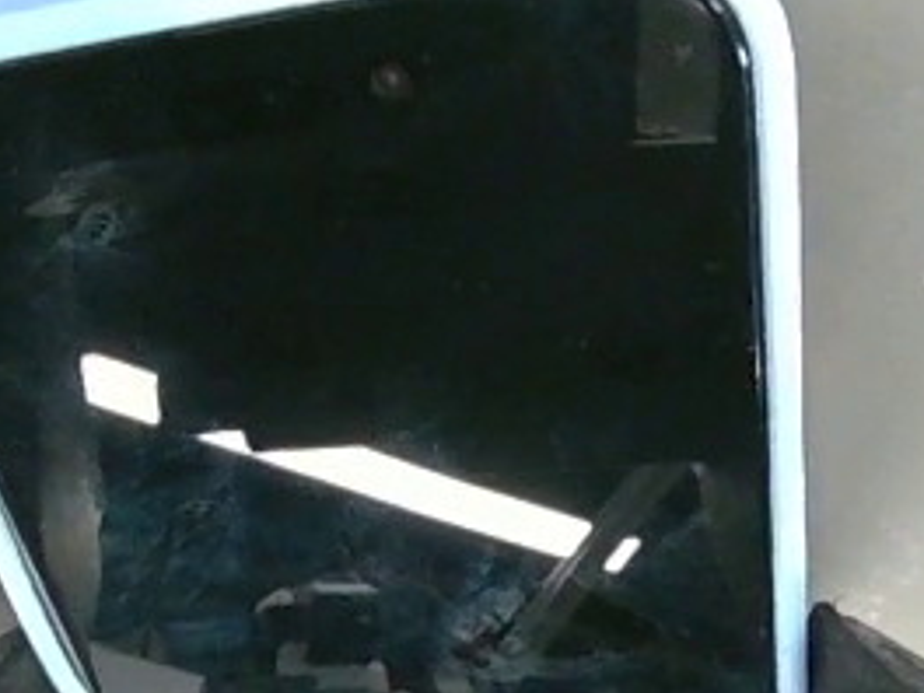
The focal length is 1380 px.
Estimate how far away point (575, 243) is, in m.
0.114
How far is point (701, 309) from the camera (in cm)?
11.9
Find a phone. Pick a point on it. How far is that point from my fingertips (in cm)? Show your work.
Where the fingertips would meet: at (431, 642), depth ~ 14.9 cm
Phone: at (330, 271), depth ~ 11.5 cm
Ahead = object depth - fingertip depth = 11.5 - 14.9 = -3.4 cm
Right of the fingertips ~ -0.8 cm
Down from the fingertips ~ -3.6 cm
Straight-line distance = sqrt(ahead**2 + right**2 + down**2) = sqrt((-3.4)**2 + (-0.8)**2 + (-3.6)**2) = 5.0 cm
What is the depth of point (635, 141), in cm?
10.9
